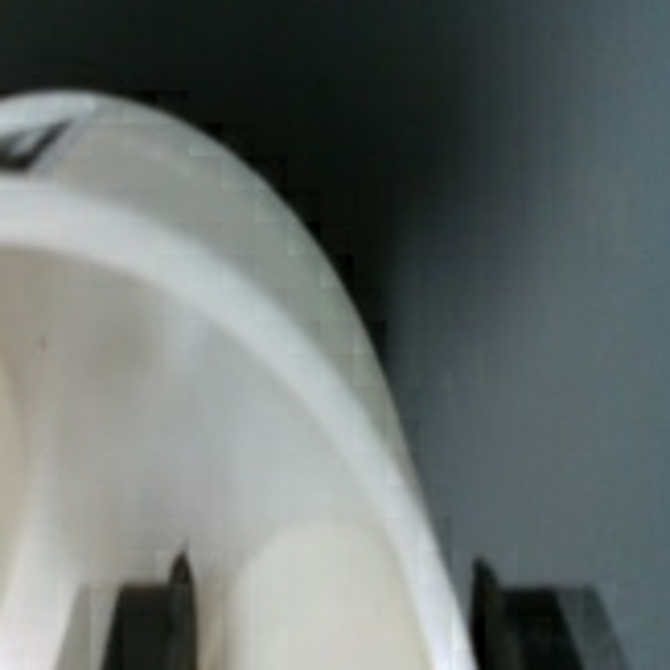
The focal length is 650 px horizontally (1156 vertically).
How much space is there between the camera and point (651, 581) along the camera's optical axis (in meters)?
0.138

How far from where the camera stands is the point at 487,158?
4.61 inches

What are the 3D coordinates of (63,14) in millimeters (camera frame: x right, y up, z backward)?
(-44, 29, -101)

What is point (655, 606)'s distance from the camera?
0.140 m

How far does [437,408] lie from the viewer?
0.124 meters

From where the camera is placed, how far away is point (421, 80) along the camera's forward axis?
0.113m

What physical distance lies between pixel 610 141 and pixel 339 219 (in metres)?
0.050

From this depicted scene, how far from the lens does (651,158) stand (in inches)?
4.80

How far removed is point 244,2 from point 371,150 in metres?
0.026

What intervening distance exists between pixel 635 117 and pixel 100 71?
0.094 m

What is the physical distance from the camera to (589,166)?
0.395 feet

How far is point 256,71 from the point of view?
0.354ft

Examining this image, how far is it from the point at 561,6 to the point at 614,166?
20 millimetres

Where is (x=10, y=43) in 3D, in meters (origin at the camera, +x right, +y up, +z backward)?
(-0.052, 0.026, -0.101)

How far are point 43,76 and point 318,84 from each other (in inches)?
1.79

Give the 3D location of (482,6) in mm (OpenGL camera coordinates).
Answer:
(25, 32, -112)

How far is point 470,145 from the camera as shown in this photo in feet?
0.381
